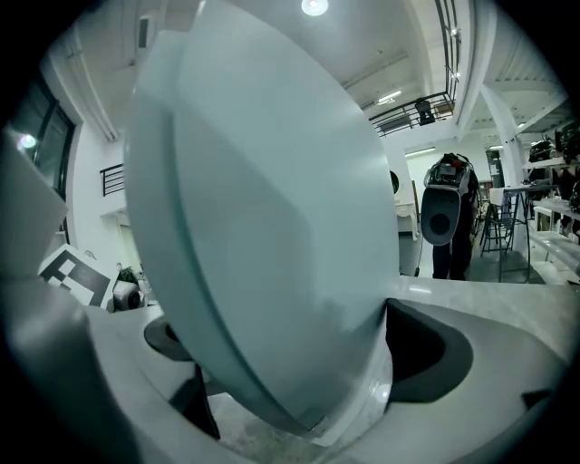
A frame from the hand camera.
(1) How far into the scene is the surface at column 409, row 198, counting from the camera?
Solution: about 236 cm
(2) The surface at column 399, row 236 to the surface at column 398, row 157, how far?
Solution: about 179 cm
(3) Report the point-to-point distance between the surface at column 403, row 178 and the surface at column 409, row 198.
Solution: about 45 cm
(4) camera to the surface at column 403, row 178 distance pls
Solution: about 237 cm
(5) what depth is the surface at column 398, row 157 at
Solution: about 235 cm
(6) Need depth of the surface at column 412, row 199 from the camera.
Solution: about 230 cm
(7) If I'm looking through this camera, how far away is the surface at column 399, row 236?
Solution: about 264 cm
